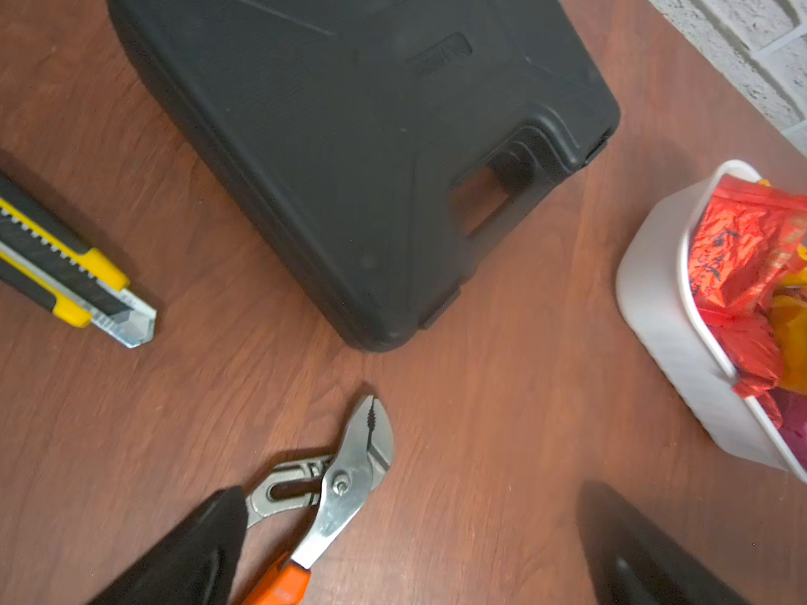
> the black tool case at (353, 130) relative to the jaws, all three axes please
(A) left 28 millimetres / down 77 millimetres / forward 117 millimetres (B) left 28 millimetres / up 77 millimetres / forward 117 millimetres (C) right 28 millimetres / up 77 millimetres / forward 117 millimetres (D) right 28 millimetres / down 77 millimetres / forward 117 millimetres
B
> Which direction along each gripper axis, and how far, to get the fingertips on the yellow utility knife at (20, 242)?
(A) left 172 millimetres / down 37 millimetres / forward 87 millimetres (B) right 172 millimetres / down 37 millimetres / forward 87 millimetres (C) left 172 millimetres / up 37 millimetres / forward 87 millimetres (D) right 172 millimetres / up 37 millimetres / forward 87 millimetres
C
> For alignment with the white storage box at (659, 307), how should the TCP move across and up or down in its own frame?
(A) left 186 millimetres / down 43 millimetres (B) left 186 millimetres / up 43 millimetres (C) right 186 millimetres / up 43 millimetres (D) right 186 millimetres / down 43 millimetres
D
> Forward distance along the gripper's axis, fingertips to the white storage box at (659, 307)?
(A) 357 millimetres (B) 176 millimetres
B
